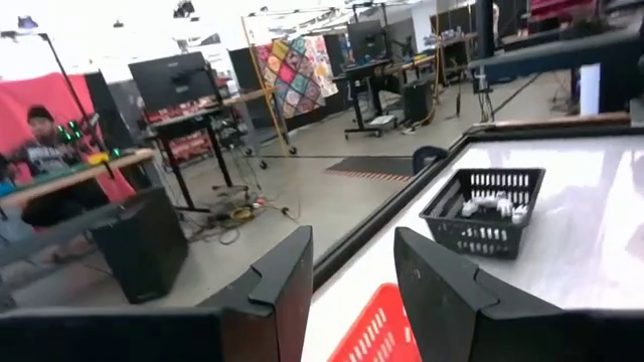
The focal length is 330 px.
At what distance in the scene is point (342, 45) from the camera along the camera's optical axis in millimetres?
5629

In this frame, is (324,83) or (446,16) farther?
(324,83)

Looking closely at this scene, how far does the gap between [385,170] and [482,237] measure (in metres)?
3.001

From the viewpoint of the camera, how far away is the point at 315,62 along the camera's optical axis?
19.451 feet

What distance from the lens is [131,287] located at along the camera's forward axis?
2.074m

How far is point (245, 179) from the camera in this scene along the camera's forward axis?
410.9 cm

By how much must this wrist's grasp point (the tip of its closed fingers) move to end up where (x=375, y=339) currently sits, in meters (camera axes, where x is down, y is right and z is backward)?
(0.104, 0.030, -0.148)

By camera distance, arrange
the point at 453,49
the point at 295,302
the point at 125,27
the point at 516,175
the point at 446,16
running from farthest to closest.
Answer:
1. the point at 453,49
2. the point at 446,16
3. the point at 125,27
4. the point at 516,175
5. the point at 295,302

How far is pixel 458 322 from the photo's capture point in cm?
6.6

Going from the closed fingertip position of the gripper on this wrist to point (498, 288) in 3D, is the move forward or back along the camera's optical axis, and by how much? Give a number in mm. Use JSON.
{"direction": "back", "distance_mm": 44}

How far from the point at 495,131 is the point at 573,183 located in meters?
0.320

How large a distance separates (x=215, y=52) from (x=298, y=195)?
278.1 centimetres

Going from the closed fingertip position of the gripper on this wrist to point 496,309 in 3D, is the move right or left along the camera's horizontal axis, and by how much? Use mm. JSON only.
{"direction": "right", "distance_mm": 21}

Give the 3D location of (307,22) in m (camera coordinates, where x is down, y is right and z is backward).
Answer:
(-2.739, -0.295, -5.483)

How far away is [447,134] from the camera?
12.757 ft

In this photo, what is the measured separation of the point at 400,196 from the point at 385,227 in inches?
3.23

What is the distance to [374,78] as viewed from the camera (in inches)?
195.46

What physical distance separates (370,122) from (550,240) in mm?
4734

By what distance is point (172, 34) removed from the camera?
13.958ft

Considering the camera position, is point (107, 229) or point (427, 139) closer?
point (107, 229)

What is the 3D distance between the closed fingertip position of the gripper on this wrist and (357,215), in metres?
2.474

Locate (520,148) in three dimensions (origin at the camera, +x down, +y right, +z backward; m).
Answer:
(-0.073, 0.393, -0.650)

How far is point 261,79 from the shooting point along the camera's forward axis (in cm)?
477.5

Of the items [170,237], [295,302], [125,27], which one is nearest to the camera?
[295,302]

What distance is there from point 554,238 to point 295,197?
292.1cm

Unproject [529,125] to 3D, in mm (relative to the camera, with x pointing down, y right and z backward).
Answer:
(-135, 464, -733)

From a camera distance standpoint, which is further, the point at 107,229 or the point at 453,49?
the point at 453,49
